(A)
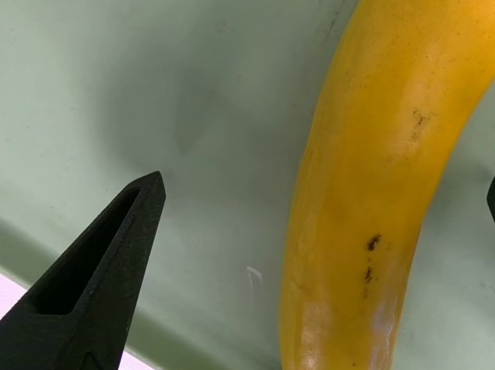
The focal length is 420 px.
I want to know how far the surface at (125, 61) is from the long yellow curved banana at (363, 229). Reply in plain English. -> Around 8 cm, point to point.
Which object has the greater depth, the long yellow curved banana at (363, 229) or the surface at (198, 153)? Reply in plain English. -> My answer is the surface at (198, 153).
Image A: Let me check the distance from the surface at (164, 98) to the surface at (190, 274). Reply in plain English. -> They're about 6 cm apart.
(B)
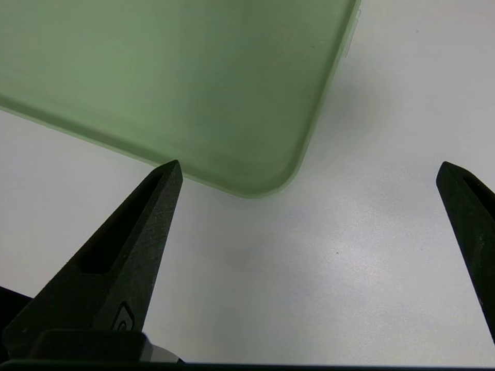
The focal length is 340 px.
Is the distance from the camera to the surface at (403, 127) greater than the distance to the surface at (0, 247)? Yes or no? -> no
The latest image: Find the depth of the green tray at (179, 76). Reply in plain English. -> The camera is 24 cm from the green tray at (179, 76).
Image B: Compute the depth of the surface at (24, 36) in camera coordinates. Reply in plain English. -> 25 cm.
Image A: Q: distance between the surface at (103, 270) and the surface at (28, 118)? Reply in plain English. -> Straight line: 7 cm.
